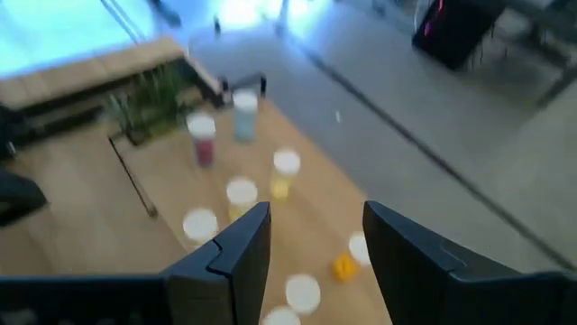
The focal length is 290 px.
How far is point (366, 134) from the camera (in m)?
1.858
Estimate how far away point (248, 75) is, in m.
2.002
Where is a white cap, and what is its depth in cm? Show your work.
Position in the image: (287, 159)
Edges: (274, 162), (299, 162)
Apparent span = 299 - 274 = 25 px
Physical span ~ 2.4 cm
Depth = focal length * physical span / apparent span = 290 * 2.4 / 25 = 27.8 cm
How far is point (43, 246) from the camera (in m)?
0.389
